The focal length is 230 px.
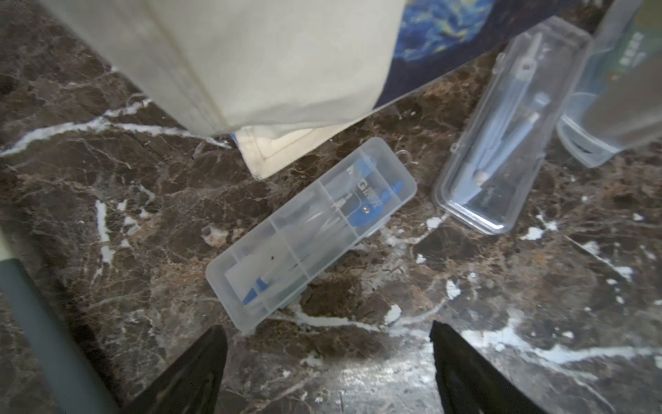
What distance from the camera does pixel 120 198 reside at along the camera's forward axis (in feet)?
0.49

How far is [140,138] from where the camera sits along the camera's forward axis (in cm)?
15.6

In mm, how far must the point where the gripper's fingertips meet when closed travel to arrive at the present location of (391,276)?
62

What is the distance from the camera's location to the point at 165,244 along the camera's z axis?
0.15 meters

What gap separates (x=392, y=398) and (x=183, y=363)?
0.12 meters

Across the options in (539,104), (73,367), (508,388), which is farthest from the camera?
(539,104)

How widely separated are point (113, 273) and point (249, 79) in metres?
0.15

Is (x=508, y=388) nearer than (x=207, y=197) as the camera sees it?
Yes

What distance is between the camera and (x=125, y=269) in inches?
5.66

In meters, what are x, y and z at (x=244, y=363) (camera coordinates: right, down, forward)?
(-0.049, 0.087, 0.136)

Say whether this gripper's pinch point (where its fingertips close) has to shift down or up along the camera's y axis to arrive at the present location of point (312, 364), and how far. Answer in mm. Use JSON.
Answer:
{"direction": "down", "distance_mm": 36}

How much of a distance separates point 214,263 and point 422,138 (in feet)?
0.48

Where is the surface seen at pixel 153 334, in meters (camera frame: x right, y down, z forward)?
(-0.105, 0.072, 0.138)

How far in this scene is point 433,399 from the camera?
0.435 feet

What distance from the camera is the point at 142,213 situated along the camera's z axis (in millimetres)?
149

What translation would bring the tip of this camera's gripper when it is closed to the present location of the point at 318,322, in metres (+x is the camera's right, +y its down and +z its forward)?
(-0.006, 0.015, 0.044)

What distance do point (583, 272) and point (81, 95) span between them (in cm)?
34.8

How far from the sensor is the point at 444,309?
0.458ft

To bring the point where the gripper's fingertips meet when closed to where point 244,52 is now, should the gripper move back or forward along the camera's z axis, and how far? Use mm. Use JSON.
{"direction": "back", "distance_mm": 34}

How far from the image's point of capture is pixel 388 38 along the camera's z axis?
67 mm

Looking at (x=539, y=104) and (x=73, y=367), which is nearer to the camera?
(x=73, y=367)

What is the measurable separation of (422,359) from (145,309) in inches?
6.61

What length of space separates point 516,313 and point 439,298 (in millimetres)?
47

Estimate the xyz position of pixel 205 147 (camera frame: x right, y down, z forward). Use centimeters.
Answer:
(-8.2, -3.7, 15.5)

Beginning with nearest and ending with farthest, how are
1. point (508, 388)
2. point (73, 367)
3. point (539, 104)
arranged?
point (508, 388), point (73, 367), point (539, 104)

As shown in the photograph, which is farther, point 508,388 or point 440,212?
point 440,212

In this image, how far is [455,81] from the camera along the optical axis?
6.29 inches
